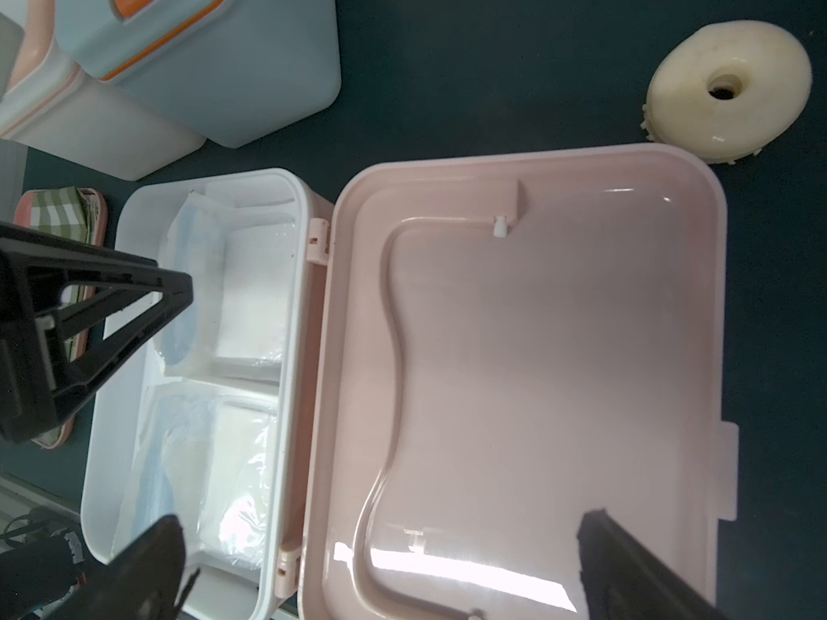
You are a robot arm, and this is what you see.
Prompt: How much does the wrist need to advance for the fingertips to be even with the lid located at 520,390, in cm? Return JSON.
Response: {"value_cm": 8.5}

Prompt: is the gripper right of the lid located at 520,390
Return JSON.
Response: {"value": false}

